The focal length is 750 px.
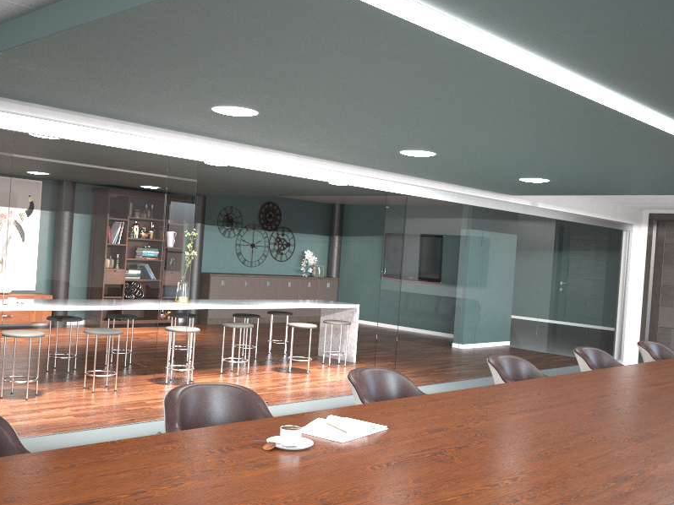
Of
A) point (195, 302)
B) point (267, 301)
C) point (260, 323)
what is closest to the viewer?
point (195, 302)

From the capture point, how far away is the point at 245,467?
2.06 m

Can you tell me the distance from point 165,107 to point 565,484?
2.91 meters

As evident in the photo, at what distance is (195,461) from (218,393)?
874 mm

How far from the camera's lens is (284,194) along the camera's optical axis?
10133 mm

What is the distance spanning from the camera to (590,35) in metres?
2.29

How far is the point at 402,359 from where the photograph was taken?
6.93 m

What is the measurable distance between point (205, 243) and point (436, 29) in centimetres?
1040

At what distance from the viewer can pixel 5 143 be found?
426 centimetres

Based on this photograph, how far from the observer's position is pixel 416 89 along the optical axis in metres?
3.20

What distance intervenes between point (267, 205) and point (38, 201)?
8.92m

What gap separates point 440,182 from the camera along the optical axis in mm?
7049

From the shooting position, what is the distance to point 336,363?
347 inches

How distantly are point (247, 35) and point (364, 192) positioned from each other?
6.27 metres

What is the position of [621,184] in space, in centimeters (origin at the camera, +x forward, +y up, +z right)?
(620, 56, 235)

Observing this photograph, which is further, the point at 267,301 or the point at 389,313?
the point at 267,301

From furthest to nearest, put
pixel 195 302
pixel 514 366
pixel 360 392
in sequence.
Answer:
pixel 195 302
pixel 514 366
pixel 360 392

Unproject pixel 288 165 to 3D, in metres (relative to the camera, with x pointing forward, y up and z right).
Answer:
(5.77, 0.67, -0.37)

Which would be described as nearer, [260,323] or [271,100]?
[271,100]

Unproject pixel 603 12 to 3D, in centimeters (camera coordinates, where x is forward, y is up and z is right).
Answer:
(209, 67, 74)

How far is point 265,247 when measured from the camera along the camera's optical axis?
43.7 feet

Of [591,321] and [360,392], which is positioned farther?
[591,321]

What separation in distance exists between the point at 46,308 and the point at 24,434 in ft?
2.46
